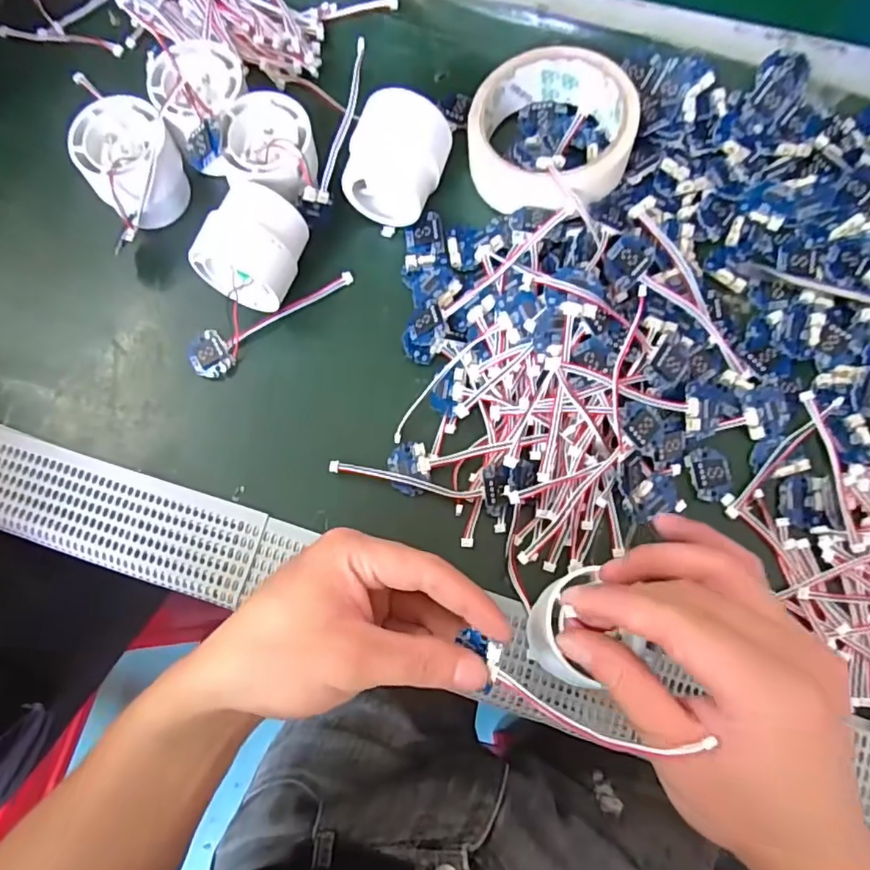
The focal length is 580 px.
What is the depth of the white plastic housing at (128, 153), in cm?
34.2
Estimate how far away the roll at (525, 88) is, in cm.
33.5
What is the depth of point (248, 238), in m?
0.31
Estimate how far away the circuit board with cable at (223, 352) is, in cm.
34.7
